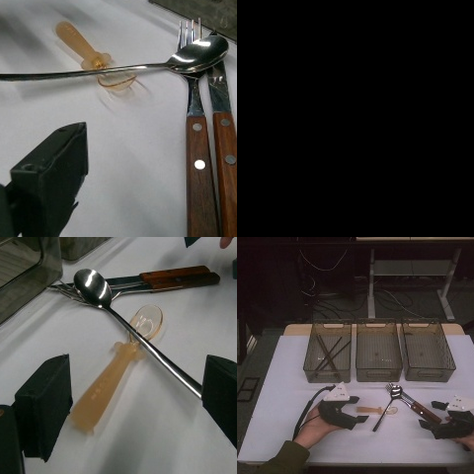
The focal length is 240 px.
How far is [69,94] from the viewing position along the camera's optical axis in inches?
7.90

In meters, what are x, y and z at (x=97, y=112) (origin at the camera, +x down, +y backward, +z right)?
(-0.004, -0.181, -0.015)

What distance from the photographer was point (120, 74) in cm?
20.3

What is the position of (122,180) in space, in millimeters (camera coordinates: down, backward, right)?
(36, -141, 3)

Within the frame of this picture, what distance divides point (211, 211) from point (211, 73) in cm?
11.0

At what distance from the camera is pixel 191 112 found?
0.513 feet

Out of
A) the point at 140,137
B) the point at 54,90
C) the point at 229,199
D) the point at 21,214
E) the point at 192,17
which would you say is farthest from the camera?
the point at 192,17

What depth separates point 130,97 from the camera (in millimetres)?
185

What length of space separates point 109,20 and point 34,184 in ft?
0.795

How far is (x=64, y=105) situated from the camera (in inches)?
7.60

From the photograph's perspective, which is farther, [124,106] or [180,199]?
[124,106]

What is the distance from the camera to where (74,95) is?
7.82 inches

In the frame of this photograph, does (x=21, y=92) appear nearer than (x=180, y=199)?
No

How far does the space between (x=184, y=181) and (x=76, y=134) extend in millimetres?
77

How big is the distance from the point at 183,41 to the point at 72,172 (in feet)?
0.603

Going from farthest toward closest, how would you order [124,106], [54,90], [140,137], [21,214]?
[54,90], [124,106], [140,137], [21,214]

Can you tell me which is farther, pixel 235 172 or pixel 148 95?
pixel 148 95

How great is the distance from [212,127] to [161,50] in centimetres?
9.7

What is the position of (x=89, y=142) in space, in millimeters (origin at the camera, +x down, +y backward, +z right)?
(16, -165, -18)

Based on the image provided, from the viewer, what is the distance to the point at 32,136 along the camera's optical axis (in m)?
0.178

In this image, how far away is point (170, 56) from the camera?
0.209 metres

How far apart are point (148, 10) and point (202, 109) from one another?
16.7cm

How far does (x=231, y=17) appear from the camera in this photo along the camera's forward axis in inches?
7.78
